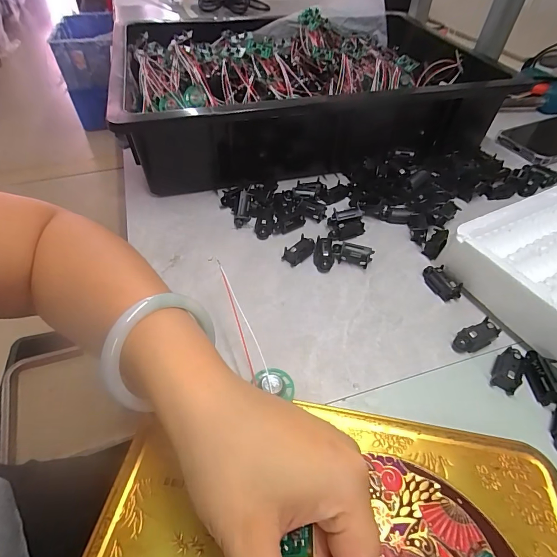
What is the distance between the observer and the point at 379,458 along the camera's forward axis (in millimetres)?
201

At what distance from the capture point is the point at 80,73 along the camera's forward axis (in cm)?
202.4

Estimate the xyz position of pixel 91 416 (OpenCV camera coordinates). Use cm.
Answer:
(-42.3, 31.0, 80.3)

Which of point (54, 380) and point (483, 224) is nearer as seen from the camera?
point (483, 224)

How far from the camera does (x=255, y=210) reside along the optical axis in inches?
14.33

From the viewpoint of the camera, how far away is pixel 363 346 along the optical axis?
0.874 feet

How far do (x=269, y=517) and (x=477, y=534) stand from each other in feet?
0.393

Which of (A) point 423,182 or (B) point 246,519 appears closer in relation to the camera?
(B) point 246,519

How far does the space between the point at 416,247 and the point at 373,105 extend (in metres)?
0.150

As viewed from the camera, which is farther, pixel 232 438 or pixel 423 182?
pixel 423 182

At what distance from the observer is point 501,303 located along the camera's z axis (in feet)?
0.885

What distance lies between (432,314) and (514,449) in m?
0.109

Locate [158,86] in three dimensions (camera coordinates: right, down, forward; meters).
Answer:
(-0.148, -0.236, 0.437)

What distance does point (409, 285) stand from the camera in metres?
0.307

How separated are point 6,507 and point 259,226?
1.061 feet

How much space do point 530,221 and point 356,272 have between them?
16.8 centimetres

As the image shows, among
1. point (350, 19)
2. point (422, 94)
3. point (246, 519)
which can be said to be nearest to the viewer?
point (246, 519)

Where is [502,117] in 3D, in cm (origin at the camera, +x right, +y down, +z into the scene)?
(34.3, -24.6, 54.6)

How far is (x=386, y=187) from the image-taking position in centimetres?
38.2

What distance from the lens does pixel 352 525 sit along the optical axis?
0.134 m

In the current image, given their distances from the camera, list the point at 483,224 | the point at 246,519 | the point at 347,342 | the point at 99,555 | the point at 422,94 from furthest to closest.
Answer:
the point at 422,94
the point at 483,224
the point at 347,342
the point at 99,555
the point at 246,519

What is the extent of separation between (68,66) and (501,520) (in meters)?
2.621

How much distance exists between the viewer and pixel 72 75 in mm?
2058
